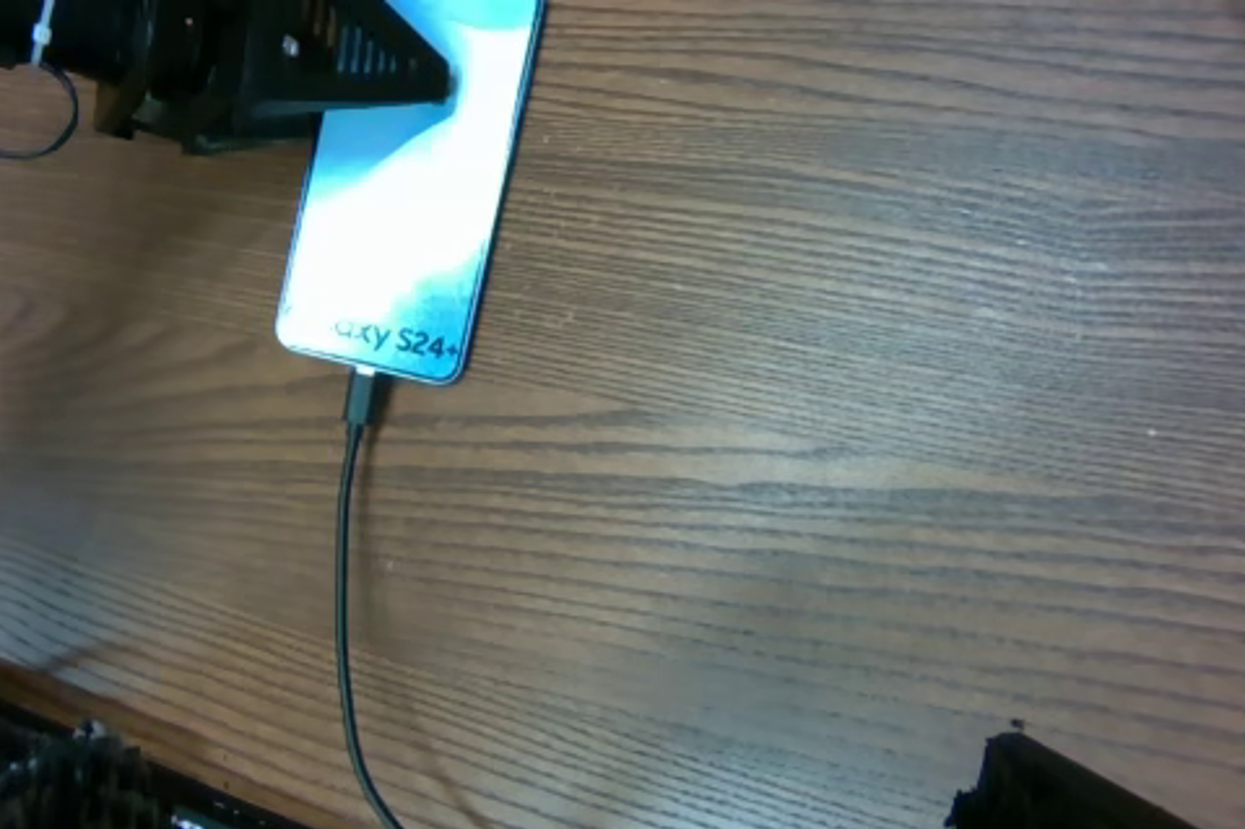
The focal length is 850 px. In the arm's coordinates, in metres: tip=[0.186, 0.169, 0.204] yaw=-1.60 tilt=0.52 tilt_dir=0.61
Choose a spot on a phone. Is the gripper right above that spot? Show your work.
Phone: pixel (411, 165)
Where the gripper would land: (767, 552)
Gap right in the picture ≈ -0.140 m
Gap up in the picture ≈ 0.149 m
Picture right, in the arm's axes = (cos(yaw), sin(yaw)) = (cos(-1.60), sin(-1.60)) = (-0.029, -1.000)
Picture up, in the arm's axes = (-sin(yaw), cos(yaw)) = (1.000, -0.029)
Move = gap right · picture right + gap up · picture up = -0.140 · (-0.029, -1.000) + 0.149 · (1.000, -0.029) = (0.153, 0.136) m
Target = tip + move = (0.186, 0.169) + (0.153, 0.136) = (0.339, 0.305) m
Distance to move = √(0.153² + 0.136²) = 0.205 m
Lined up (within 0.02 m)? 0.205 ≥ 0.02, so no
